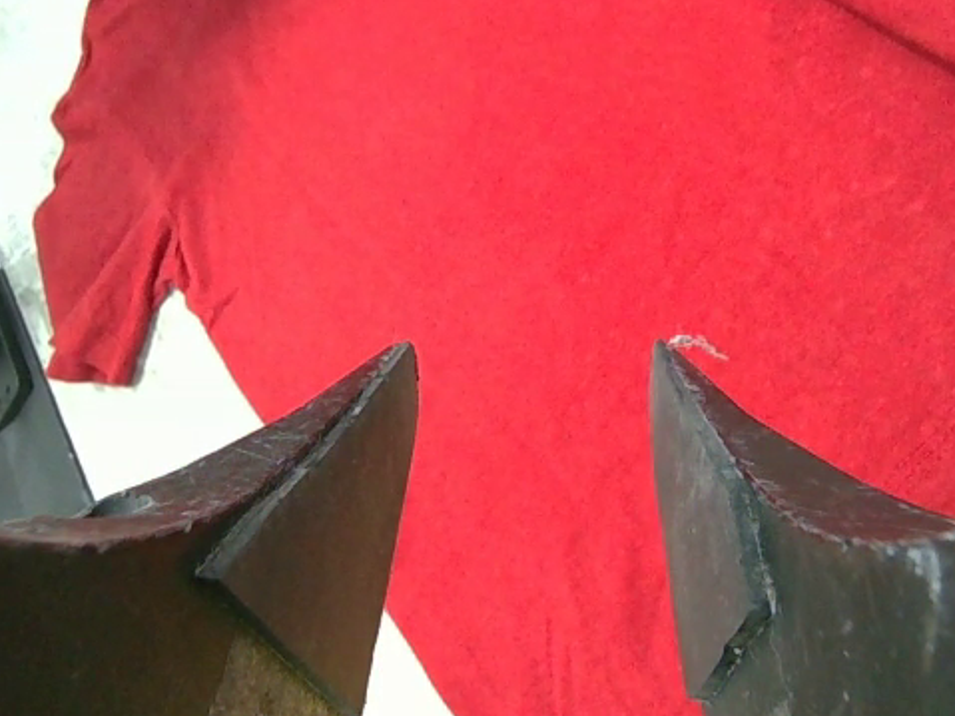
Operator: Tool tip moves 26 centimetres along its heading. Still short of the cloth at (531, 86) afterwards?
Robot: No.
